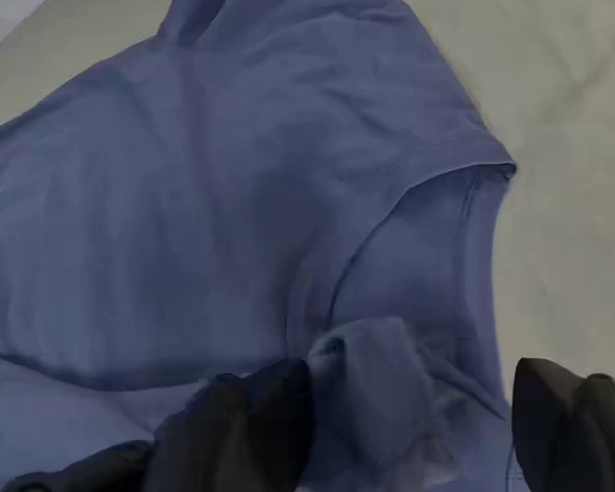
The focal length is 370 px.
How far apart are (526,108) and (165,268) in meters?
0.210

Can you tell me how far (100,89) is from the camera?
0.893 ft

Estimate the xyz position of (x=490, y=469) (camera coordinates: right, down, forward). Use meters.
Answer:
(0.062, 0.087, 0.111)

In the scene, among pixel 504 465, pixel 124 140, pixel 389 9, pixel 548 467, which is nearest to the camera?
pixel 548 467

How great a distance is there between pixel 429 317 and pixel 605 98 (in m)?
0.163

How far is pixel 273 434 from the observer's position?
0.303 ft

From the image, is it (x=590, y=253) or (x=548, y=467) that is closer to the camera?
(x=548, y=467)

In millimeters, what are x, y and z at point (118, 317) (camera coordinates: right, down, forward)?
(-105, 39, 186)

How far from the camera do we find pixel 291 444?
101 mm

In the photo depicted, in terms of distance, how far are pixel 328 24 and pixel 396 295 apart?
17.9 centimetres

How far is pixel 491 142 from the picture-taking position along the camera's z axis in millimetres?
150

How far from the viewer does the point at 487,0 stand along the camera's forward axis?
0.654 ft

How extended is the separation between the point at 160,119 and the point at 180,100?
0.018 meters

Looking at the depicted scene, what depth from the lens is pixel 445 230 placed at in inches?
5.96

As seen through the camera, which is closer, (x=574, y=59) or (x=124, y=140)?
(x=574, y=59)

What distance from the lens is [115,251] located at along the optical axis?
0.658ft

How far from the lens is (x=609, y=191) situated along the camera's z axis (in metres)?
0.133

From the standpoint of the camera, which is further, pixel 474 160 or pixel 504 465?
pixel 474 160

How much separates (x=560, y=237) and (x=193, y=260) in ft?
0.575

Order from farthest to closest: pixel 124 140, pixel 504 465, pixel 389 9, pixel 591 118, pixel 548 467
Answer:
pixel 124 140 → pixel 389 9 → pixel 591 118 → pixel 504 465 → pixel 548 467

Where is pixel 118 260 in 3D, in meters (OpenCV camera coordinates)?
(-0.110, 0.010, 0.198)

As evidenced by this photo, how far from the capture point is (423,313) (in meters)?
0.143

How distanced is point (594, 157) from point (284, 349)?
177 mm
